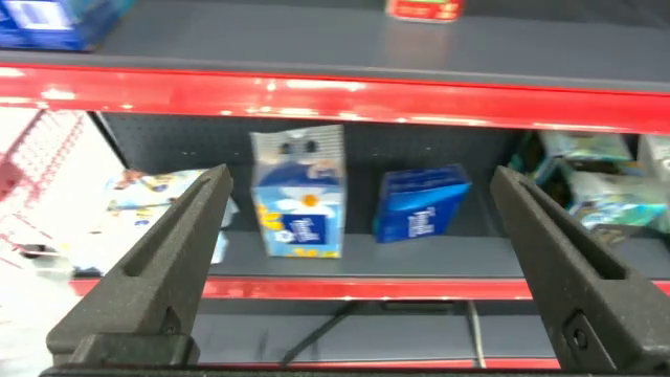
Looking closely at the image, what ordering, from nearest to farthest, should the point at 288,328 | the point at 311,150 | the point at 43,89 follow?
1. the point at 43,89
2. the point at 311,150
3. the point at 288,328

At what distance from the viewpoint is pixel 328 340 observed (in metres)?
0.95

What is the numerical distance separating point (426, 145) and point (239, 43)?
52.7 centimetres

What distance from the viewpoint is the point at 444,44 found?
368 mm

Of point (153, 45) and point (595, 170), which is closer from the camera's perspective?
point (153, 45)

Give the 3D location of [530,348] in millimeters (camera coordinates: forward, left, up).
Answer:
(956, -536, -435)

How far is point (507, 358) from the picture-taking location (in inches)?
36.84

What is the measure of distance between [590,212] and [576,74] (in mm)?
306

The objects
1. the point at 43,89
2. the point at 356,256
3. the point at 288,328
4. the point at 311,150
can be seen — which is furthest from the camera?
the point at 288,328

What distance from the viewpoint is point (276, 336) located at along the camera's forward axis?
960 mm

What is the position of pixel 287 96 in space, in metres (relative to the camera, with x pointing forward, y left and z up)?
(0.323, 0.045, 0.087)

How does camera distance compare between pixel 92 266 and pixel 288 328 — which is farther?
pixel 288 328

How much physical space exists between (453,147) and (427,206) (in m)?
0.23

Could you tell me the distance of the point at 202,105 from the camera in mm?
324

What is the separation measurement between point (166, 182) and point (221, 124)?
0.17 m

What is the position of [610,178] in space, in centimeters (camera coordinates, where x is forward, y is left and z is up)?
(54.4, -43.1, 1.9)

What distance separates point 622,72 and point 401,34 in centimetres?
22.3

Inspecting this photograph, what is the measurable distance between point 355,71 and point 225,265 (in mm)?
467

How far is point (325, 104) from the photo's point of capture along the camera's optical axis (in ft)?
1.06

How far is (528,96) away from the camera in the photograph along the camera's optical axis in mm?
329

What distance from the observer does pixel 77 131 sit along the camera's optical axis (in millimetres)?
699

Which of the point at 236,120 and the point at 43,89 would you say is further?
the point at 236,120

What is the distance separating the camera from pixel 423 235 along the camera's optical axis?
0.70 m
